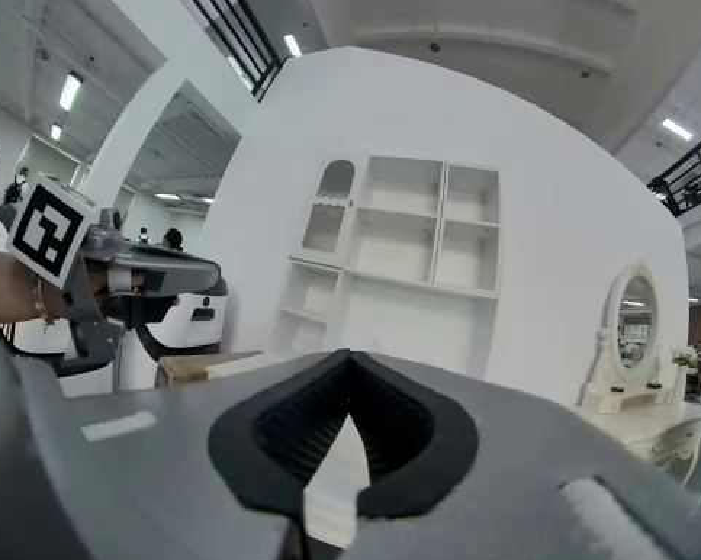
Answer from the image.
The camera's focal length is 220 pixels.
Depth reading at the surface at x=230, y=83? No need to be exact. Answer: 131 centimeters.
Depth reading at the surface at x=440, y=309? No need to be exact. Answer: 108 centimeters.
Depth reading at the surface at x=196, y=81? No need to be exact. Answer: 105 centimeters.
Depth reading at the surface at x=479, y=97? No need to be exact. Answer: 113 centimeters.
Depth reading at the surface at x=507, y=160? No need to be exact. Answer: 104 centimeters.
